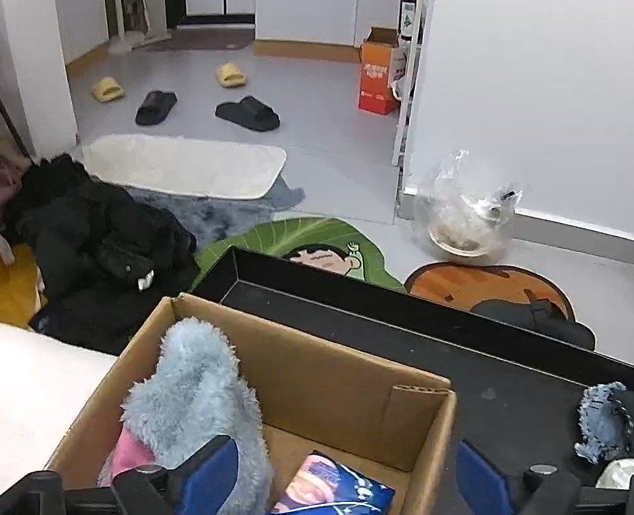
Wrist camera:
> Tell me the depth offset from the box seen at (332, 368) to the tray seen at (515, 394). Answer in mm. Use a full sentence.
The front-to-back separation from the box seen at (332, 368) back to the tray seen at (515, 394) is 80 mm.
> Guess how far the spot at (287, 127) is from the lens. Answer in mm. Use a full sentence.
Seen from the camera, the spot at (287, 127) lies at a depth of 1642 mm.
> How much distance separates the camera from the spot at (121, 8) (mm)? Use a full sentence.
Judging by eye, the spot at (121, 8) is 2426 mm from the camera.
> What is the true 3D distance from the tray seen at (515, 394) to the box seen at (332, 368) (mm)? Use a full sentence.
The box seen at (332, 368) lies at a distance from the tray seen at (515, 394) of about 160 mm.
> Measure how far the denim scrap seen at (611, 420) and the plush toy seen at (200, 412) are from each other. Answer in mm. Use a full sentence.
The distance of the denim scrap seen at (611, 420) from the plush toy seen at (200, 412) is about 259 mm.
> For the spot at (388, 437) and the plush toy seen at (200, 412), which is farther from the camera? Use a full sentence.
Depth comparison of the spot at (388, 437) and the plush toy seen at (200, 412): the farther is the spot at (388, 437).
